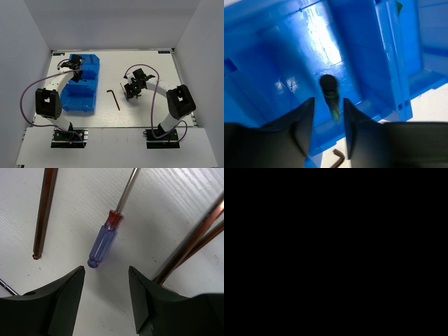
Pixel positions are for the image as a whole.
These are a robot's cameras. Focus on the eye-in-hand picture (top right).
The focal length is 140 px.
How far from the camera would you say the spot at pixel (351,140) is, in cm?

I'd estimate 7.3 cm.

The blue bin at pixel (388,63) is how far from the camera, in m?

I'd estimate 0.154 m.

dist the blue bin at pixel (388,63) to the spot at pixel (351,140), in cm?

Somewhere around 11.1 cm.

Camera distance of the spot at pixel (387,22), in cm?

Roughly 13.7 cm.

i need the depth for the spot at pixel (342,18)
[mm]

Depth: 210 mm.

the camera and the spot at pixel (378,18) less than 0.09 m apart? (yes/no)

no

